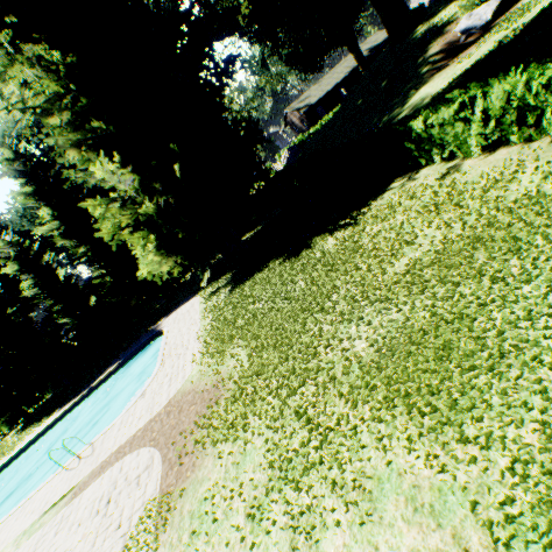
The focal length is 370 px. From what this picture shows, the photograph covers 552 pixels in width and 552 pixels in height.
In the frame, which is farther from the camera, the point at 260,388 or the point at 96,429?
the point at 96,429

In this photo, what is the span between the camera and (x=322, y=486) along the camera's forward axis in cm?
545

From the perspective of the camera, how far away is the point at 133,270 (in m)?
30.4

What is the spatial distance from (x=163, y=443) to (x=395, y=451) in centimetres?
753

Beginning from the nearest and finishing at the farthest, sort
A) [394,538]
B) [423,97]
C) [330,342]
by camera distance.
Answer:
[394,538] → [330,342] → [423,97]

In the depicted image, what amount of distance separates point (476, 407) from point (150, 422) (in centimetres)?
1068

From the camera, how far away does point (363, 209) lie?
1514cm

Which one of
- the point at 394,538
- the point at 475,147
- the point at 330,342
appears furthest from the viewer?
the point at 475,147

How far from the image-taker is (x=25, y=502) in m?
14.5

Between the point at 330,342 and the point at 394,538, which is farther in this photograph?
the point at 330,342

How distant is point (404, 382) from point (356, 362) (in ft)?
4.48

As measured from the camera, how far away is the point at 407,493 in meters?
4.48

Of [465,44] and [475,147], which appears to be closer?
[475,147]

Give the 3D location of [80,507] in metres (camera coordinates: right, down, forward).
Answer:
(-5.70, 6.81, 10.65)

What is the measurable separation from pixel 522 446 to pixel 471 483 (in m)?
0.71

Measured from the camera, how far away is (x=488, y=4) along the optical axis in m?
25.3

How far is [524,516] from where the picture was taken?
349 centimetres

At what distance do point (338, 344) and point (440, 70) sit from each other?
886 inches

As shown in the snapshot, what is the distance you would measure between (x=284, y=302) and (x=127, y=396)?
56.9 ft

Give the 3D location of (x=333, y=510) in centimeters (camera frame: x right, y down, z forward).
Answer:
(81, 328, 495)

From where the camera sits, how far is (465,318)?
6248mm

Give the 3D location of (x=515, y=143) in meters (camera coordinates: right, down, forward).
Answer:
(6.70, -3.65, 10.48)

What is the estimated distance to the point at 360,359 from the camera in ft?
23.7
